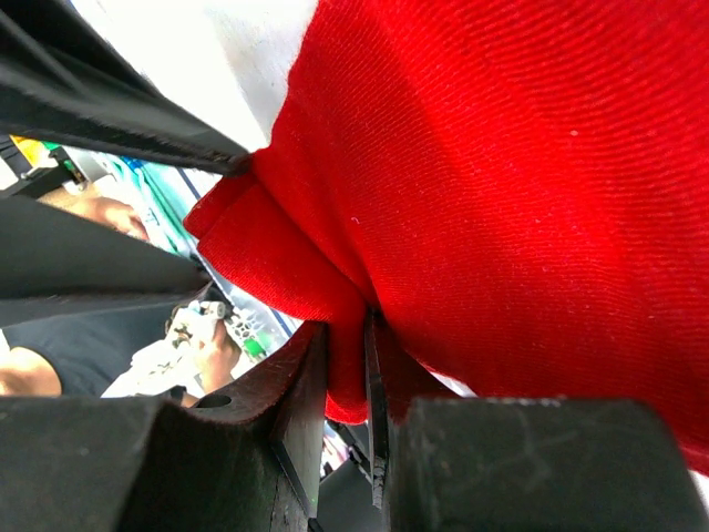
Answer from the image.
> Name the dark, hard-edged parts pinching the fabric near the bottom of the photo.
Gripper jaws
> Which one's further back, pixel [475, 307] or the spot @ [532, 188]? Reply in plain English.
From the camera's viewpoint, the farther of pixel [475, 307] and the spot @ [532, 188] is pixel [475, 307].
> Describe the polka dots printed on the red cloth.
The red cloth has no polka dots; it is plain with a fine ribbed texture.
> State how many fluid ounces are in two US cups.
16 fluid ounces
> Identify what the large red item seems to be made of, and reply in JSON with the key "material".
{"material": "ribbed knit fabric"}
> Depth to pixel [596, 94], please. Reply in plain English.
Relative to the camera, pixel [596, 94] sits at a depth of 4.8 cm.
